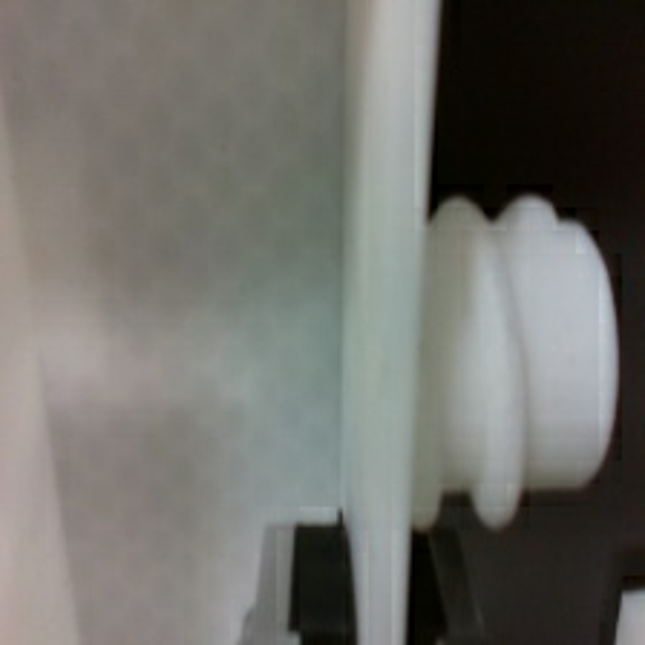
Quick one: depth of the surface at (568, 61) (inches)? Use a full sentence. The depth of the surface at (568, 61) is 3.3 inches.
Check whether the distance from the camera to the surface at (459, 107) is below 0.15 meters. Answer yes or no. Yes
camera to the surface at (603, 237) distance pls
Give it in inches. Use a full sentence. From the viewpoint of this photo, the surface at (603, 237) is 3.6 inches away.
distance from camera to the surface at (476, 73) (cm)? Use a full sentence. Along the camera's viewing axis, the surface at (476, 73) is 8.4 centimeters out.
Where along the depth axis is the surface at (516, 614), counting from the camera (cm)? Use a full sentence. Looking through the camera, the surface at (516, 614) is about 11.1 centimeters away.
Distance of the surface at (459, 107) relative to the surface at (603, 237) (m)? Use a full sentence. The surface at (603, 237) and the surface at (459, 107) sit about 0.034 meters from each other.
